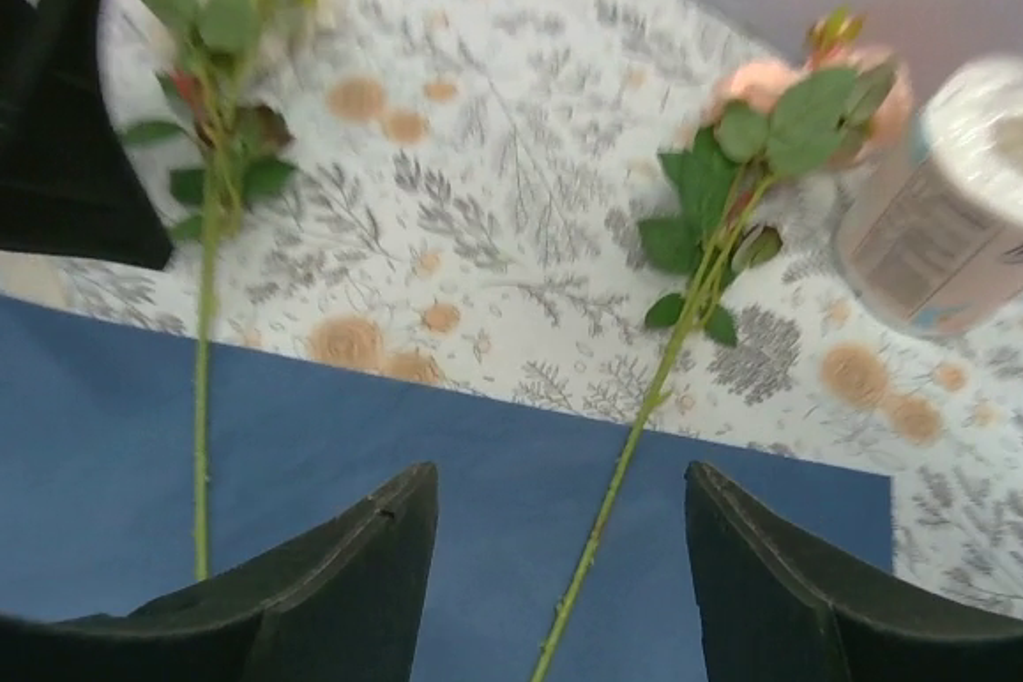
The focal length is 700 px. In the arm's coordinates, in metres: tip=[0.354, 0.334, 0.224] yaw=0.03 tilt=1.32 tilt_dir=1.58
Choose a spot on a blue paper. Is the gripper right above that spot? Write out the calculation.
Blue paper: pixel (96, 394)
Spot straight below the gripper: (538, 611)
Error right in the picture ~ -0.234 m
Error up in the picture ~ 0.104 m
Picture right, in the arm's axes = (cos(yaw), sin(yaw)) = (cos(0.03), sin(0.03)) = (1.000, 0.030)
Picture up, in the arm's axes = (-sin(yaw), cos(yaw)) = (-0.030, 1.000)
Move = error right * picture right + error up * picture up = -0.234 * (1.000, 0.030) + 0.104 * (-0.030, 1.000) = (-0.237, 0.097) m
New position = tip + move = (0.354, 0.334) + (-0.237, 0.097) = (0.117, 0.431) m
Distance to move = sqrt((-0.237)**2 + 0.097**2) = 0.256 m
Lined up (within 0.02 m)? 0.256 >= 0.02, so no
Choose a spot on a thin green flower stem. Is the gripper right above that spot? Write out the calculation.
Thin green flower stem: pixel (725, 239)
Spot straight below the gripper: (538, 611)
Error right in the picture ~ 0.104 m
Error up in the picture ~ 0.206 m
Picture right, in the arm's axes = (cos(yaw), sin(yaw)) = (cos(0.03), sin(0.03)) = (1.000, 0.030)
Picture up, in the arm's axes = (-sin(yaw), cos(yaw)) = (-0.030, 1.000)
Move = error right * picture right + error up * picture up = 0.104 * (1.000, 0.030) + 0.206 * (-0.030, 1.000) = (0.098, 0.209) m
New position = tip + move = (0.354, 0.334) + (0.098, 0.209) = (0.452, 0.543) m
Distance to move = sqrt(0.098**2 + 0.209**2) = 0.231 m
Lined up (within 0.02 m)? 0.231 >= 0.02, so no
